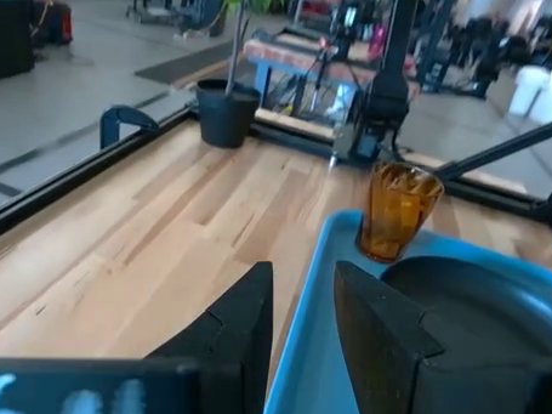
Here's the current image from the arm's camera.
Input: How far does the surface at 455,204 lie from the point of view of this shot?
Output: 714 millimetres
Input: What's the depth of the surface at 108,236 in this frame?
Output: 461 millimetres
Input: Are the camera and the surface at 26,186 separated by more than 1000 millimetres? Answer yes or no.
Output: yes
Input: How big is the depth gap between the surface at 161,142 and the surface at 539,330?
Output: 254 millimetres
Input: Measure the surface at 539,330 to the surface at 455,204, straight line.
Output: 307 millimetres
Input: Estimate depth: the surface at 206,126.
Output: 718 millimetres
